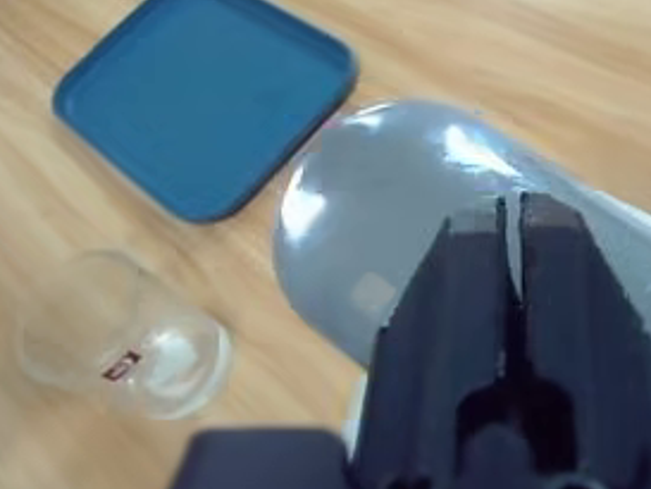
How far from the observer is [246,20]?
22.94 inches

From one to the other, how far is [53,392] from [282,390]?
15.9 centimetres

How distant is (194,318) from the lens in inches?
16.67

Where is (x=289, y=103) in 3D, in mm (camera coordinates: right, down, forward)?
(-23, -98, 517)

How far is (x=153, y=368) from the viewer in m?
0.407

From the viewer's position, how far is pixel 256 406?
41.5 cm

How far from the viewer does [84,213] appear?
556 millimetres

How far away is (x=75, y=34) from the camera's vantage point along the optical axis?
67.5cm

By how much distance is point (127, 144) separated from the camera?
0.570 metres

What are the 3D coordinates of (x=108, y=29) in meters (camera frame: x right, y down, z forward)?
(-0.176, -0.180, 0.658)

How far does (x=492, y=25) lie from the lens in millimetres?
475

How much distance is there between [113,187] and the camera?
1.828 ft

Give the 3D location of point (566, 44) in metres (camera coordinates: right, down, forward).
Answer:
(0.153, -0.130, 0.440)
